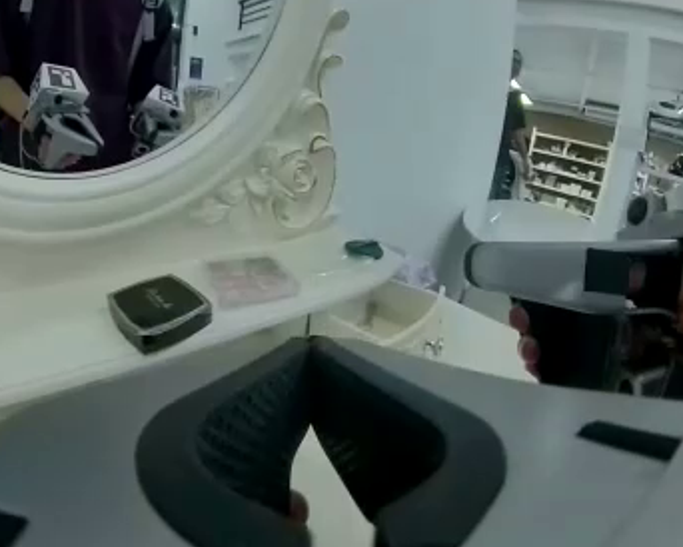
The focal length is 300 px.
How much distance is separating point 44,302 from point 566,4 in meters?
4.065

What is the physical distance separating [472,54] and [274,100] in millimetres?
861

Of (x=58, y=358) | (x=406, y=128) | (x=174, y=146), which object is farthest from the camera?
(x=406, y=128)

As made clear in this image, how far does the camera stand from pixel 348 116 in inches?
17.84

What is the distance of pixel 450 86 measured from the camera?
0.721m

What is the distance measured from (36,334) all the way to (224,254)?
0.207m

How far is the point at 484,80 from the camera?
94.5cm

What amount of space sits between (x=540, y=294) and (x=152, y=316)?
0.241 m

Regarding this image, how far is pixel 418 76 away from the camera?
0.575m

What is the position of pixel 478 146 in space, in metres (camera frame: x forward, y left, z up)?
(1.121, -0.573, 0.490)

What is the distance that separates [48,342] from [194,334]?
111mm

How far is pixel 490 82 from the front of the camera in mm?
1024

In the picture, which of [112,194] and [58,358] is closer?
[58,358]

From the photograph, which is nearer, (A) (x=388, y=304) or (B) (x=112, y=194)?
(B) (x=112, y=194)

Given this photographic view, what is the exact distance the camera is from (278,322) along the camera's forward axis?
282mm

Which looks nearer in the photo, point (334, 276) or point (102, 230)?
point (102, 230)

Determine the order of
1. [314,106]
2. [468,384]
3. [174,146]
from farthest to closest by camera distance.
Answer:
[314,106]
[174,146]
[468,384]

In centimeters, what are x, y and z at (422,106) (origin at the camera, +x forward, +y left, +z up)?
(64.0, -20.3, 38.5)

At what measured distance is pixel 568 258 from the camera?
0.126 metres

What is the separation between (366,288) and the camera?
1.187ft

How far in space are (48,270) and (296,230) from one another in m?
0.301

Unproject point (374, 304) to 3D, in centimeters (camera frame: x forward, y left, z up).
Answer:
(46.3, -4.9, -4.7)

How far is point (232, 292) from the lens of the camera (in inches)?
10.88
